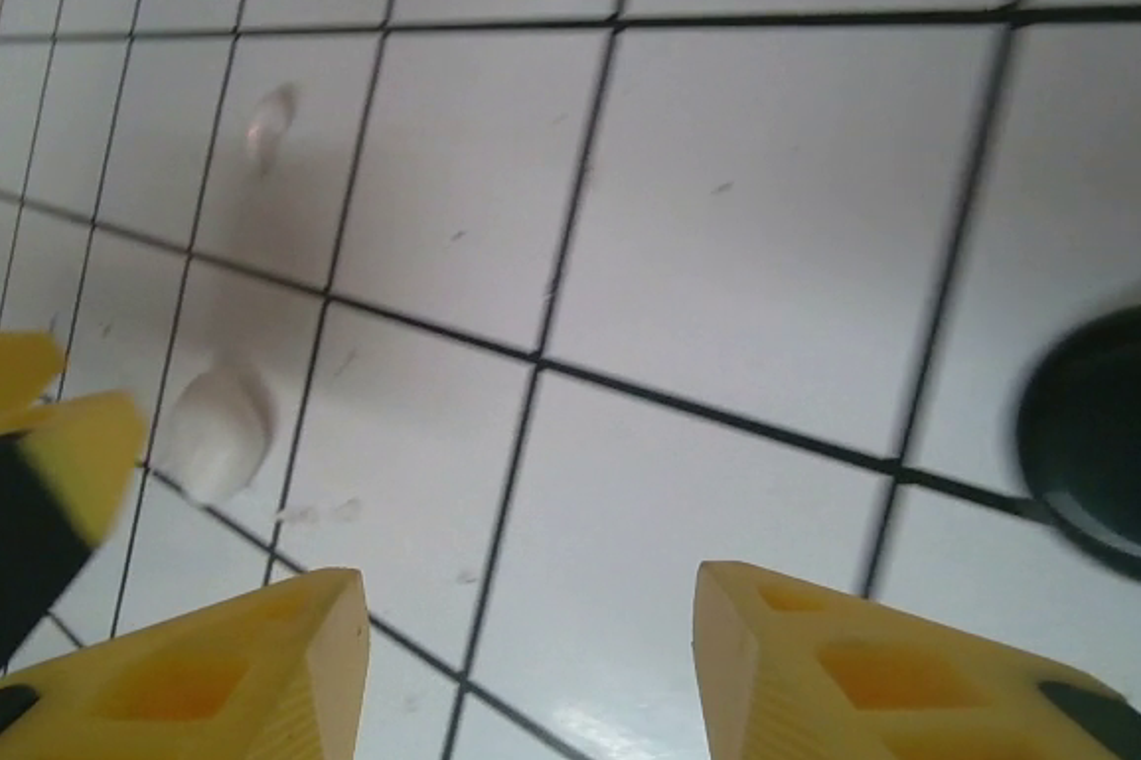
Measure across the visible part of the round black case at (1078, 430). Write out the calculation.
Actual span ~ 4.0 cm
Edges: (1078, 326), (1078, 547)
Span in the image = 547 - 326 = 221 px
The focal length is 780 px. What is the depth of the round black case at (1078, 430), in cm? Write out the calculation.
Distance = focal length * actual span / span in the image = 780 * 4.0 / 221 = 14.1 cm
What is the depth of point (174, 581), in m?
0.334
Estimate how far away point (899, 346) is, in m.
0.171
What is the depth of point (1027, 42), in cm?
16.2
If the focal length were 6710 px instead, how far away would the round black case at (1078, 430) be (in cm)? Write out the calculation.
Distance = focal length * actual span / span in the image = 6710 * 4.0 / 221 = 121.4 cm
